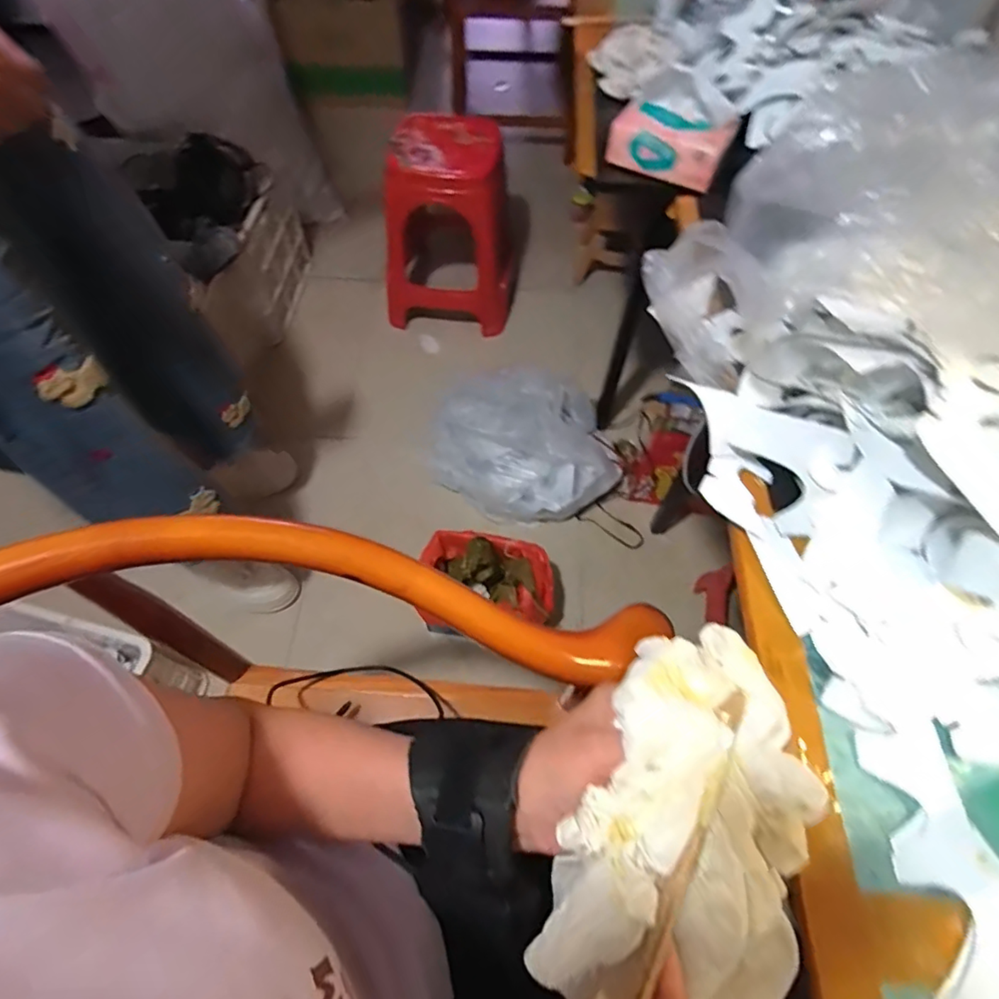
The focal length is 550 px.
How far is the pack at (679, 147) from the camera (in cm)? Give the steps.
Opposite edges: (612, 121), (722, 158)
Real size ≈ 14.0 cm
Size in pixels = sqrt((722 - 612)^2 + (158 - 121)^2) = 116 px
Distance from the camera = focal length * real size / size in pixels = 550 * 14.0 / 116 = 66.4 cm
